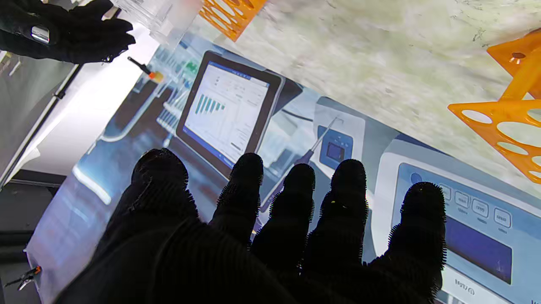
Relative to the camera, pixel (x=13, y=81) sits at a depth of 146.3 cm.
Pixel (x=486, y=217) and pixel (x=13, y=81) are 239.4 cm apart.
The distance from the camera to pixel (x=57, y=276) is 91.8 cm.
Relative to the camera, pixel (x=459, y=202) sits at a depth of 48.2 cm.
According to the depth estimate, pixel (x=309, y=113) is 67.8 cm from the camera.
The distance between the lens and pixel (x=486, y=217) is 45.9 cm.
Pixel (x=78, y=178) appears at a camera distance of 99.8 cm.
